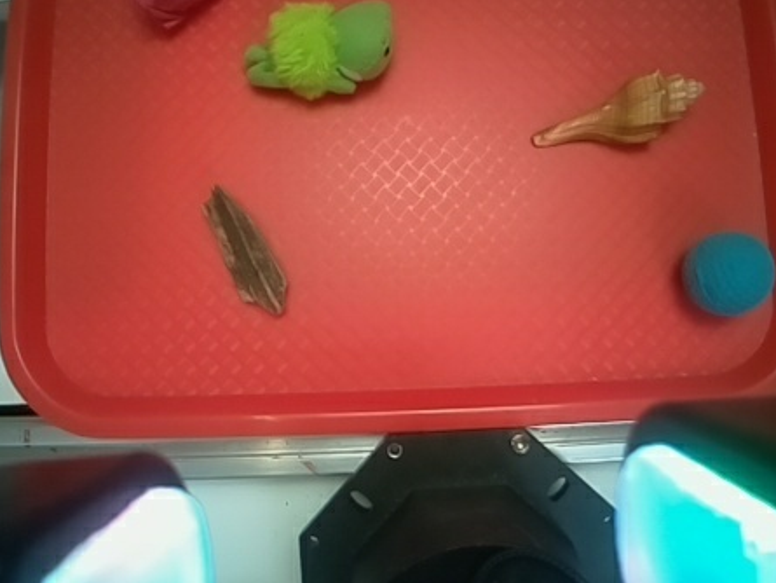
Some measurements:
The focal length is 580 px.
Need the wood chip's length. In m, please. Answer: 0.071m.
For my lab report, what is the width of the wood chip? In m, please. Answer: 0.024m.
What's the camera's distance to the wood chip? In m, please. Answer: 0.278m.
Where along the depth axis is the green plush toy, counting from the camera? In m, please. Answer: 0.258m.
